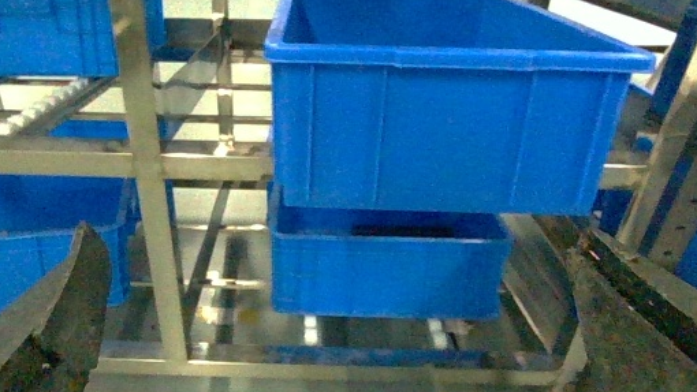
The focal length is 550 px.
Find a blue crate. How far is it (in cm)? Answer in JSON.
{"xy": [428, 99], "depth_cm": 50.8}
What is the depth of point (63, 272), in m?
0.09
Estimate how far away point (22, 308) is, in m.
0.08
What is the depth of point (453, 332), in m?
1.26
